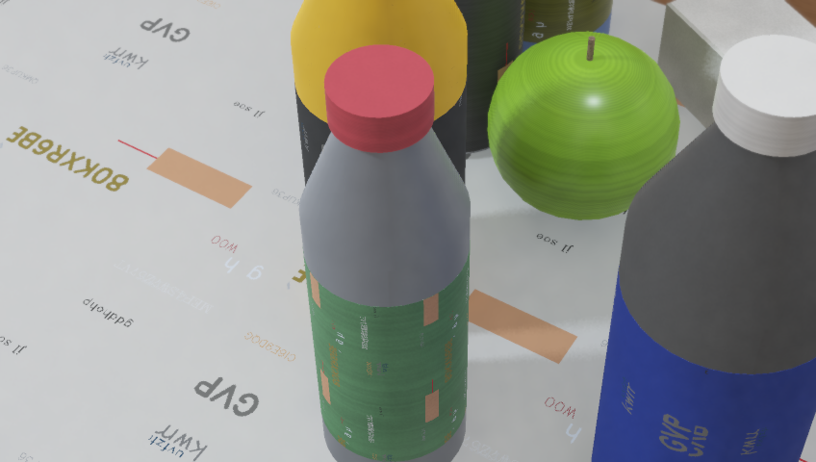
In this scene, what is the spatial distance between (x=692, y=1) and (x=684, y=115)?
0.049 meters

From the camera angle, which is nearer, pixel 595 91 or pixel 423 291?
pixel 423 291

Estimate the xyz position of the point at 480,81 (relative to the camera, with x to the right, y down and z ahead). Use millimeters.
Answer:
(29, -60, 556)

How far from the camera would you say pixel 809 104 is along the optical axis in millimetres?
327

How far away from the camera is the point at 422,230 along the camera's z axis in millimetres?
394

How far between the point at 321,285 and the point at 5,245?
20.0 cm

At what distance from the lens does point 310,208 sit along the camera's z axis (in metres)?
0.403

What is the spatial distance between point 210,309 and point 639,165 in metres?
0.173

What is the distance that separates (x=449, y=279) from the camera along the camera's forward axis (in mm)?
413

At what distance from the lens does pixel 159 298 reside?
53.9 centimetres

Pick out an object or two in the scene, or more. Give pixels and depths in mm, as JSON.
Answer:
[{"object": "bottle", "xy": [387, 266], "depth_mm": 396}]

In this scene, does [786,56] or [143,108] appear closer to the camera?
[786,56]

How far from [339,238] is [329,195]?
1.3cm

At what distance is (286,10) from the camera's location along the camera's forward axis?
0.659 metres

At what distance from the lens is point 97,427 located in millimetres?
499

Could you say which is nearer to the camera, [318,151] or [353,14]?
[353,14]

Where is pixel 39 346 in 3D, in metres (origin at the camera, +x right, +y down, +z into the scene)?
(-0.139, 0.044, 0.525)

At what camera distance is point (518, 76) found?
0.532 m
